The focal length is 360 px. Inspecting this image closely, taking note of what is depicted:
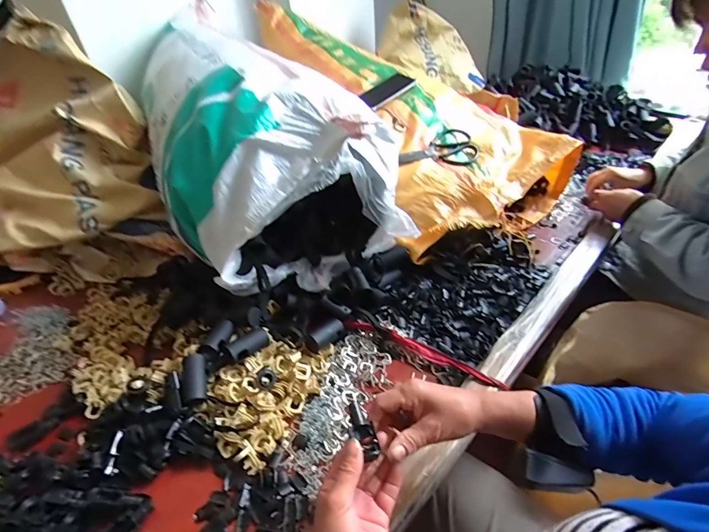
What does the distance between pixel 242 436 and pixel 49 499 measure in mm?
224

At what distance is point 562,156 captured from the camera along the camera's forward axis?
77.8cm

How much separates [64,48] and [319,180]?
614 mm

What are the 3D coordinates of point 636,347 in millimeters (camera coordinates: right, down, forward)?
(504, 145, 650)

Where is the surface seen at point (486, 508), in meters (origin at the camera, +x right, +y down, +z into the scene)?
(0.178, 0.328, 0.492)

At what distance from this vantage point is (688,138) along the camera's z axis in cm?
116.2

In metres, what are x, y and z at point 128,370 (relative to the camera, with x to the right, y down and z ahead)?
(-0.356, 0.164, 0.573)

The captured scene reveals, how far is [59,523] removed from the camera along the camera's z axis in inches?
15.81

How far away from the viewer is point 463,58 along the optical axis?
1.311m

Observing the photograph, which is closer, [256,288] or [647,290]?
[256,288]

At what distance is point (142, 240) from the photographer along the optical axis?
752 mm

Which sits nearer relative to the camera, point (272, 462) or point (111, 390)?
point (272, 462)

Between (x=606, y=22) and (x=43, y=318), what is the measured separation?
2.102m

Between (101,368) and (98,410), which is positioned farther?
(101,368)

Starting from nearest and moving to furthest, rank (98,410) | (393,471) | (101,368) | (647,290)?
(393,471) < (98,410) < (101,368) < (647,290)

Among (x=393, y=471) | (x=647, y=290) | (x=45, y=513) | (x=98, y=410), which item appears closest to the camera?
(x=393, y=471)

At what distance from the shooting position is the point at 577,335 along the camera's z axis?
0.612 m

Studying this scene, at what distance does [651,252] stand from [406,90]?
2.057 ft

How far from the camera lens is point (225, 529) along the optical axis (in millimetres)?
403

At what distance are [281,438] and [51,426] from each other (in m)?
0.329

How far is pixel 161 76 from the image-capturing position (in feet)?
2.513

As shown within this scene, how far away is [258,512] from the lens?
0.412 m

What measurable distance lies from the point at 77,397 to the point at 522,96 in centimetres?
134.1
